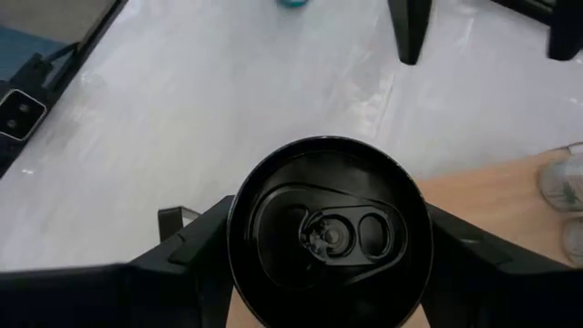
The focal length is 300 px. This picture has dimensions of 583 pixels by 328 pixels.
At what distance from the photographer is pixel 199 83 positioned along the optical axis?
13.81 inches

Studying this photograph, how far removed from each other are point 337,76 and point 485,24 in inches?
9.69

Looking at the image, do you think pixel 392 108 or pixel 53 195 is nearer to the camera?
pixel 53 195

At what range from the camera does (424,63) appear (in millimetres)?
396

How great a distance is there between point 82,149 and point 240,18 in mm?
243

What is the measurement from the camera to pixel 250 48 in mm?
370

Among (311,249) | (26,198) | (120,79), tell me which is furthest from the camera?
(120,79)

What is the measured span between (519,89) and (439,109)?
13.0 centimetres

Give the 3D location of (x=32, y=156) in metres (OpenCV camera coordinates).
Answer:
(-0.274, -0.009, 0.310)

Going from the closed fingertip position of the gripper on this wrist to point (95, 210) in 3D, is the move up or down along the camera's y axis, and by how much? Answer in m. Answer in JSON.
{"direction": "down", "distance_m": 0.029}

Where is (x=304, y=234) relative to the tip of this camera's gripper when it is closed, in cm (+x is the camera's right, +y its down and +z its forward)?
(-0.7, -0.1, -3.3)

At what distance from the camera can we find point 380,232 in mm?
78

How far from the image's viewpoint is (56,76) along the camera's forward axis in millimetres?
320

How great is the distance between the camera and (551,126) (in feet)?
1.299

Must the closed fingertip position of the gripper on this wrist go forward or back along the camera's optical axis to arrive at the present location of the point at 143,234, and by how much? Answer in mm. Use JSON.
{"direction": "forward", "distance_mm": 195}

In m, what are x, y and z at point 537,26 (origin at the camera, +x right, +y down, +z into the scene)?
(0.367, -0.205, 0.435)

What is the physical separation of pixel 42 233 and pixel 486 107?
539mm

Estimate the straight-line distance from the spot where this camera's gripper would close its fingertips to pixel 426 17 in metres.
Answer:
0.087

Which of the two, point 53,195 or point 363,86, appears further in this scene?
point 363,86

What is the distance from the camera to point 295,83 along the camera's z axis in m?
0.365

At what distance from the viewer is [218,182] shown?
1.068 feet

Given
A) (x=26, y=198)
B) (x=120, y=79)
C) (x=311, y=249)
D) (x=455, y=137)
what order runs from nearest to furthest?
(x=311, y=249), (x=26, y=198), (x=120, y=79), (x=455, y=137)

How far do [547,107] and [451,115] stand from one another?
0.147 meters

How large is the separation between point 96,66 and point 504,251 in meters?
0.413

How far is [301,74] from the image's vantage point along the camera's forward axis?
369 mm

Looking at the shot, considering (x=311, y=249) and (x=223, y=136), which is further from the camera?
(x=223, y=136)

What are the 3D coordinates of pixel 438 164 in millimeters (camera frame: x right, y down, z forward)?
(181, -1, 362)
